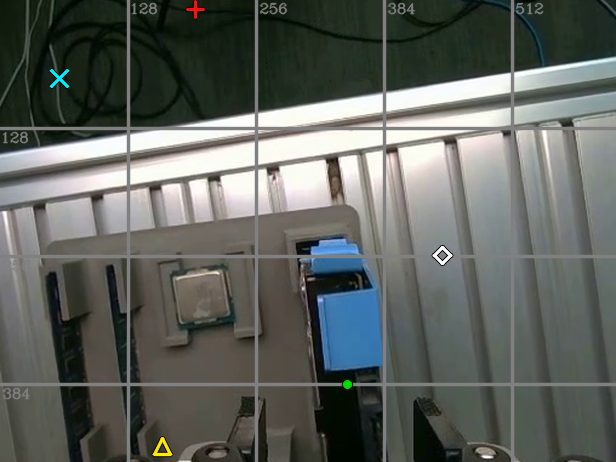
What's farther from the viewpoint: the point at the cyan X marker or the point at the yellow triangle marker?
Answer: point at the cyan X marker
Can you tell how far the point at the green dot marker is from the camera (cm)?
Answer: 16.5
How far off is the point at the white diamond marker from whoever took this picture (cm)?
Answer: 32.1
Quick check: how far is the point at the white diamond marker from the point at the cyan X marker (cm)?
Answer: 117.2
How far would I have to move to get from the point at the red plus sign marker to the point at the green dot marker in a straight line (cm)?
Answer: 118.8
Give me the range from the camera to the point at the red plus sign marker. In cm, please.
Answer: 115.7
